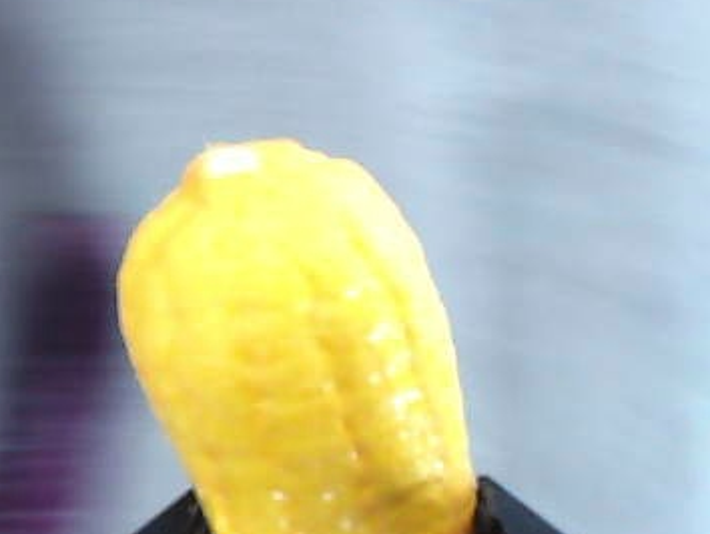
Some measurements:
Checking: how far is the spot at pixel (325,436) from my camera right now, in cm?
10.9 centimeters.
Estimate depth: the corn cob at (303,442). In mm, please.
109 millimeters.
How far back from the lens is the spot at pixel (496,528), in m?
0.116 meters.
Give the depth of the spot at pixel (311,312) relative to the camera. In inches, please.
4.1 inches.
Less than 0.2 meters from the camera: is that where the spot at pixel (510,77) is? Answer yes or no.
No.
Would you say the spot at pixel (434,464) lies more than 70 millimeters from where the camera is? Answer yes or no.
Yes.
